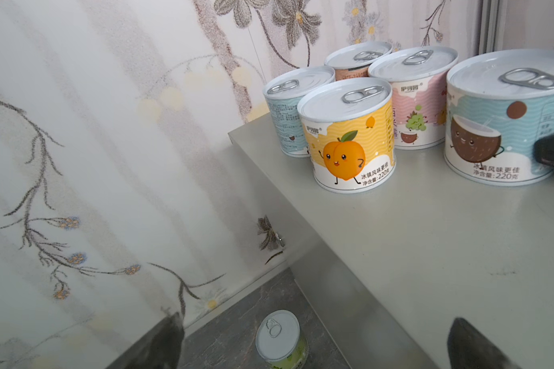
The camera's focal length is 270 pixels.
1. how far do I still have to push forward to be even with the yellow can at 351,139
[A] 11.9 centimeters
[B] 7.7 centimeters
[A] 11.9 centimeters
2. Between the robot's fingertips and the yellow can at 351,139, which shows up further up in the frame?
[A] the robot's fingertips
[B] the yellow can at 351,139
[B] the yellow can at 351,139
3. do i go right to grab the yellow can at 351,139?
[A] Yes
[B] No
[A] Yes
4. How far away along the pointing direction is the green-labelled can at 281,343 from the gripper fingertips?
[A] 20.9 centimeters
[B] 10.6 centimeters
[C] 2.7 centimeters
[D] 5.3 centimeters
[A] 20.9 centimeters
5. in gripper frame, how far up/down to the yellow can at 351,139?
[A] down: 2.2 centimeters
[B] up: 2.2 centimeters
[B] up: 2.2 centimeters
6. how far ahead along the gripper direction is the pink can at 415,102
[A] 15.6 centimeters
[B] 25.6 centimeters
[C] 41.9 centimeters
[A] 15.6 centimeters
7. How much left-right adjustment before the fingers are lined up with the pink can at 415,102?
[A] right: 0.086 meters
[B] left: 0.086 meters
[A] right: 0.086 meters
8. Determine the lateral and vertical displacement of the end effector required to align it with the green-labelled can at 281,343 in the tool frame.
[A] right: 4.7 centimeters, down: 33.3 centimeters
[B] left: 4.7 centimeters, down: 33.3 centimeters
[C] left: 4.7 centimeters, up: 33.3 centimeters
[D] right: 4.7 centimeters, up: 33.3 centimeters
[B] left: 4.7 centimeters, down: 33.3 centimeters
